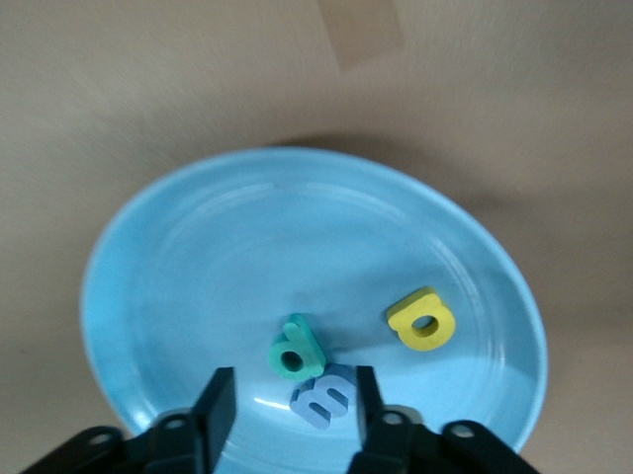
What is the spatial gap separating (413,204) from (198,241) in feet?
0.303

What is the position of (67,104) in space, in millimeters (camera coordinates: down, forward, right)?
(-57, 158, -105)

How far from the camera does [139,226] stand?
15.5 cm

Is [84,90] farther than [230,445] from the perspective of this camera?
No

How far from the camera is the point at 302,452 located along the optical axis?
210 millimetres

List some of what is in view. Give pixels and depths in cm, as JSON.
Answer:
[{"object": "blue plate", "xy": [129, 247], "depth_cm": 16.0}]

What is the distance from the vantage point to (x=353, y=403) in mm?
189

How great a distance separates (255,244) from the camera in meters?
0.165

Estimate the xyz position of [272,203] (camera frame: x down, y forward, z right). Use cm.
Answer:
(-1.5, 15.5, -1.9)

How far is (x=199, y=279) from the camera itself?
17.7cm

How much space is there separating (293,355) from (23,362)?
0.171 meters

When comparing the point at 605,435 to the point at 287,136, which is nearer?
the point at 287,136

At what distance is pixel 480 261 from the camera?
0.459 ft

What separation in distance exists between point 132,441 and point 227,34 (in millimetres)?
139

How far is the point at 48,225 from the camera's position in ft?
0.603

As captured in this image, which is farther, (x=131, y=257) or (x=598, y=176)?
(x=131, y=257)

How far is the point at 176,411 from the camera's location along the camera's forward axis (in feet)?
0.398

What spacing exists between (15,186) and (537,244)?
232mm
